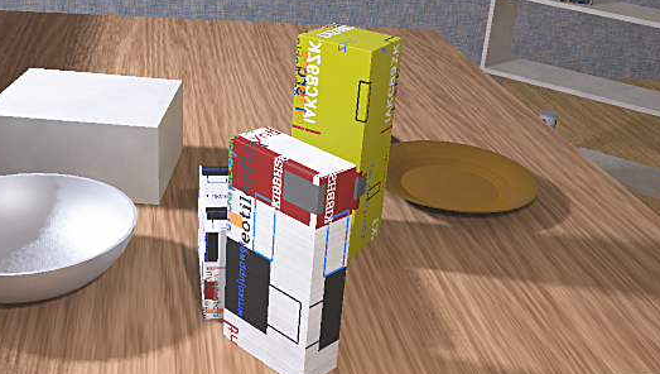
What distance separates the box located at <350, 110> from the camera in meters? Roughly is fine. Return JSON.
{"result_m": 0.69}
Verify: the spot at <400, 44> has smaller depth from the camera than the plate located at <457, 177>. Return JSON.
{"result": true}
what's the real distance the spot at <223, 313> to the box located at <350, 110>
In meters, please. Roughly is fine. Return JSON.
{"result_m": 0.20}
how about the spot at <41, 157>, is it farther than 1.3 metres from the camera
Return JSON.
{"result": false}
